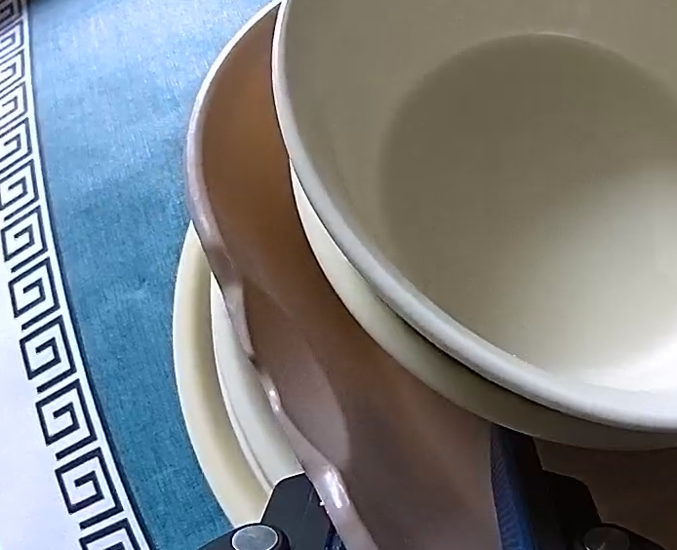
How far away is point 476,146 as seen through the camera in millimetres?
123

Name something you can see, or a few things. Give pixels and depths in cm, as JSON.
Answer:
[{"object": "cream plate", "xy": [212, 380], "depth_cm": 14.6}, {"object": "teal patterned cloth", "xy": [124, 167], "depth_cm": 21.8}, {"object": "pink wavy-rimmed plate", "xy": [377, 458], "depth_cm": 9.5}]

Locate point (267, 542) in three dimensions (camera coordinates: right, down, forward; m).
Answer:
(-0.011, 0.037, 0.078)

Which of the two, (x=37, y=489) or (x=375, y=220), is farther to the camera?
(x=37, y=489)

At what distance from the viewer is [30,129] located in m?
0.234

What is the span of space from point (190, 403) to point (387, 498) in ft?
0.234

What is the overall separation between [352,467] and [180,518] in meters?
0.106

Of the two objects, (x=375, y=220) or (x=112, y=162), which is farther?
(x=112, y=162)

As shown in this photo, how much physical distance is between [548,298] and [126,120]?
0.595 ft

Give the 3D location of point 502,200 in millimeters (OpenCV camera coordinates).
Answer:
(34, -16, 120)

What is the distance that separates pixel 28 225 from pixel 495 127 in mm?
183

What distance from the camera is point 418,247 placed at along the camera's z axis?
11.8 cm

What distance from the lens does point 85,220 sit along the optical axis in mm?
212

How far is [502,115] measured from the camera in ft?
0.408

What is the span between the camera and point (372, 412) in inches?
4.00

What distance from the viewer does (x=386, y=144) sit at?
12.3cm

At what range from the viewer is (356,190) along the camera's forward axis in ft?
0.377

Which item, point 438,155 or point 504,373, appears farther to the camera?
point 438,155
